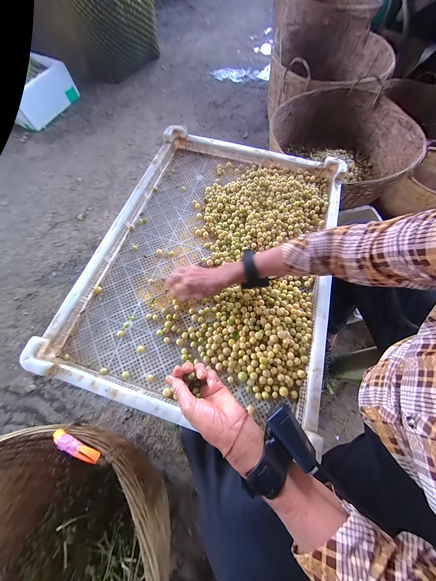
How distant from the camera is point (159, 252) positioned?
0.545m

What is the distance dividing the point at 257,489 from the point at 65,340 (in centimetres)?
47.7

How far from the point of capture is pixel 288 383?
0.402 metres

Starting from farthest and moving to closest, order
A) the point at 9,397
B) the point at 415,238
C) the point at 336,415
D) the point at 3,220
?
the point at 3,220 → the point at 9,397 → the point at 336,415 → the point at 415,238

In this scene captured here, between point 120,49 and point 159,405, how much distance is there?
2236mm

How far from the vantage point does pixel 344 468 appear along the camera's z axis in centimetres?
33.2

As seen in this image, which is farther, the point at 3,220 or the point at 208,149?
the point at 3,220

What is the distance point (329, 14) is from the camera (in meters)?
1.296

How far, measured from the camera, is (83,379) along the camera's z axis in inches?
15.32

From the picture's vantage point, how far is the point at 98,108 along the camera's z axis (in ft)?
4.659

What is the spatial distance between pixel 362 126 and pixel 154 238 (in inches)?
53.79

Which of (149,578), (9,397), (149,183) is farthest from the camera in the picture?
(9,397)

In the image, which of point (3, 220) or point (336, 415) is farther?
point (3, 220)

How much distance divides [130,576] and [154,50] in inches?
110.98

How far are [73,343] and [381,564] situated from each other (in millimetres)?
588

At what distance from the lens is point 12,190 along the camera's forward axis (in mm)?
1102

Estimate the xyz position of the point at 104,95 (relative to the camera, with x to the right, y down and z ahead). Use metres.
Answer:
(-0.892, -1.525, 1.503)

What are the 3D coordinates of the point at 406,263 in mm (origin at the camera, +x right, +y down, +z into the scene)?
(232, -34, 237)

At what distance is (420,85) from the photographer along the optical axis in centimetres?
137.5

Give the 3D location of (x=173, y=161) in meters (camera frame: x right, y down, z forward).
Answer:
(-0.158, -0.460, 0.682)

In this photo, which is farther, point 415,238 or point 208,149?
point 208,149

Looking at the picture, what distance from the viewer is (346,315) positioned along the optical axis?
1.831 feet

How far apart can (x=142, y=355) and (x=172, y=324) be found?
0.310 feet
